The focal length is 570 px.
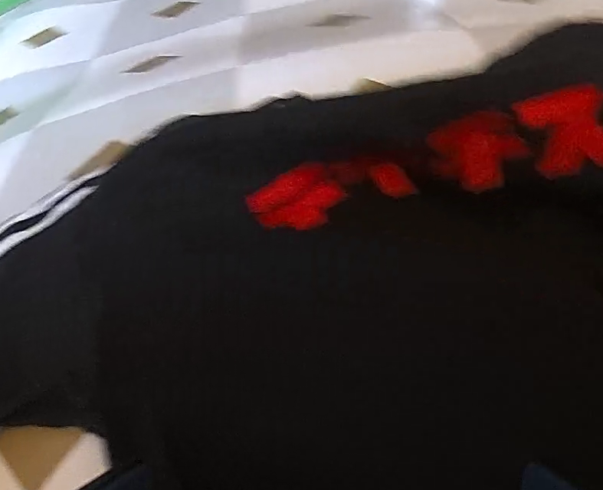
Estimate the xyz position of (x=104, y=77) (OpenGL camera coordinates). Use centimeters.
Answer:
(-18.6, 16.3, -50.6)

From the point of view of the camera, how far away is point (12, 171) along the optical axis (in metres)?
0.372

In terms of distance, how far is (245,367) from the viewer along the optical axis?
0.636ft

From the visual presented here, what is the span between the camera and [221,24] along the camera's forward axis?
0.550 metres

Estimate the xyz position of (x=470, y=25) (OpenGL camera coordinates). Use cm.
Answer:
(12.5, 17.1, -40.3)

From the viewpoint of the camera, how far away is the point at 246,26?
0.529 metres

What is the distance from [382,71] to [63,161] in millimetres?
219

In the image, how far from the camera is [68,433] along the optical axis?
8.06 inches

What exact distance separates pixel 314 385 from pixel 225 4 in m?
0.532

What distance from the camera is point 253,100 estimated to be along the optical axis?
0.364 meters

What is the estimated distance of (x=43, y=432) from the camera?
0.681 feet

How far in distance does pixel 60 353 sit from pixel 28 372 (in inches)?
0.70

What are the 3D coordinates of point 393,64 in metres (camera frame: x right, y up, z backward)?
(0.059, 0.122, -0.366)

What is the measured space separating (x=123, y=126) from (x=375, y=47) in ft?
0.600

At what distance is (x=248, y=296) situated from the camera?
0.215 m

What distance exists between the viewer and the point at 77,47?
595mm
